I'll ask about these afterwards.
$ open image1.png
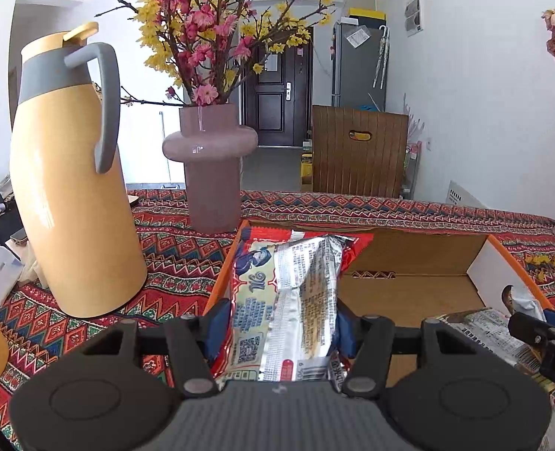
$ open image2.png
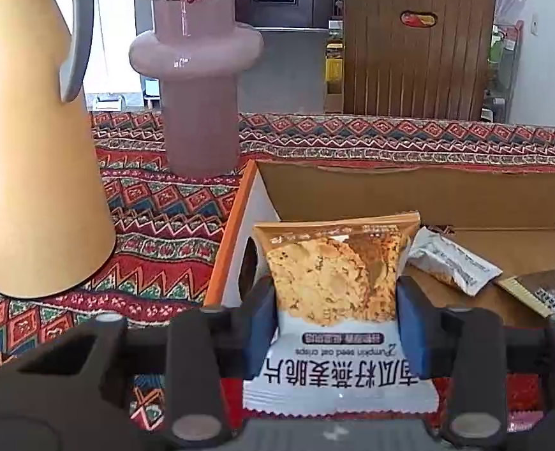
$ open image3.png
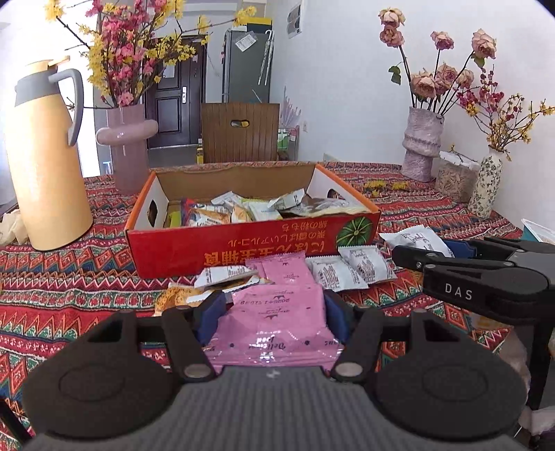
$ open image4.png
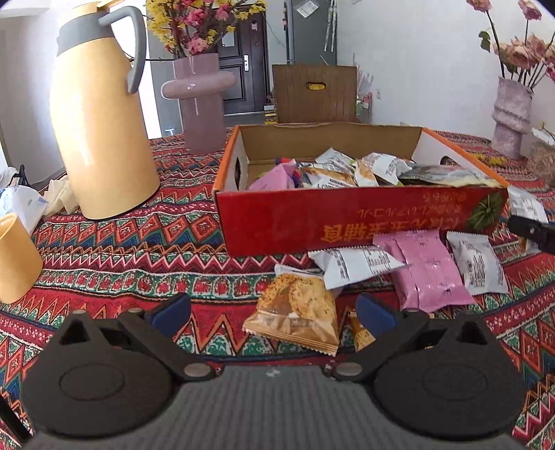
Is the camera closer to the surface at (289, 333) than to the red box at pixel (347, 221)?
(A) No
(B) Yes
(B) Yes
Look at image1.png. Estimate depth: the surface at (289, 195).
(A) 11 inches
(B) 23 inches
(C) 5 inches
(B) 23 inches
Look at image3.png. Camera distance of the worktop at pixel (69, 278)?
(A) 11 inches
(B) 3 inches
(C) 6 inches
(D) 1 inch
(A) 11 inches
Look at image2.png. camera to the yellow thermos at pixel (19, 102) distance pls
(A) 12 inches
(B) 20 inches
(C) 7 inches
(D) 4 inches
(A) 12 inches
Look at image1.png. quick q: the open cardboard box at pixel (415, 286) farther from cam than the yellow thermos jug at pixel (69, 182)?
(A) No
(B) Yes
(B) Yes
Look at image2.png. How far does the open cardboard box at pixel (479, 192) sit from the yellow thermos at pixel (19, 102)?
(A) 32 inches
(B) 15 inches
(B) 15 inches
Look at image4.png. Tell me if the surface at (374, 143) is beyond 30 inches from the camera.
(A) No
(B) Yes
(A) No
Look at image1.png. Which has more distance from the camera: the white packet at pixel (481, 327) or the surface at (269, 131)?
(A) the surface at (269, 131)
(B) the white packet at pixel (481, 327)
(A) the surface at (269, 131)
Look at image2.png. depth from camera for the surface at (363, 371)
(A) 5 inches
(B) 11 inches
(A) 5 inches
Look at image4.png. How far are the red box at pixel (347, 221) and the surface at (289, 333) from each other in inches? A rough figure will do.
4 inches
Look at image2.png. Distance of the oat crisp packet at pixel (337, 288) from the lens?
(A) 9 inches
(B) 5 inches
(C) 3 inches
(B) 5 inches
